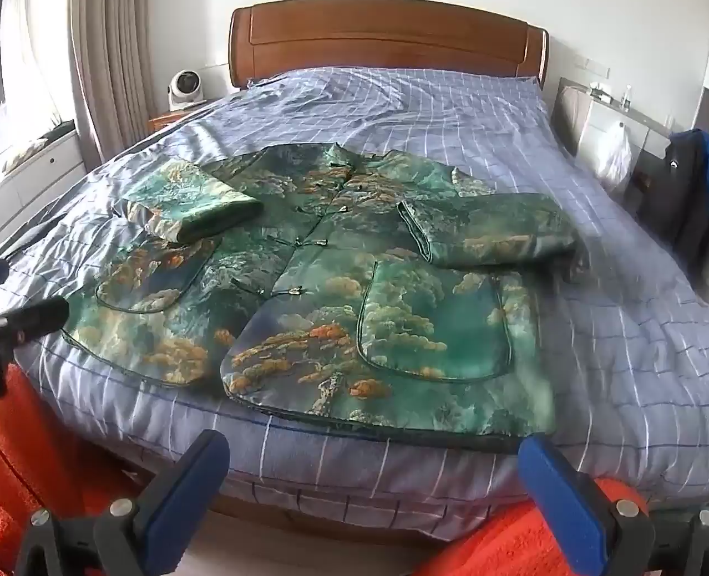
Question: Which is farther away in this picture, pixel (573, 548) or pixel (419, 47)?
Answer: Pixel (419, 47)

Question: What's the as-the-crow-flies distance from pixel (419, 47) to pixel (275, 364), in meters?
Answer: 1.924 m

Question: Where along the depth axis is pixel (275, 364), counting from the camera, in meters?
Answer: 0.260 m

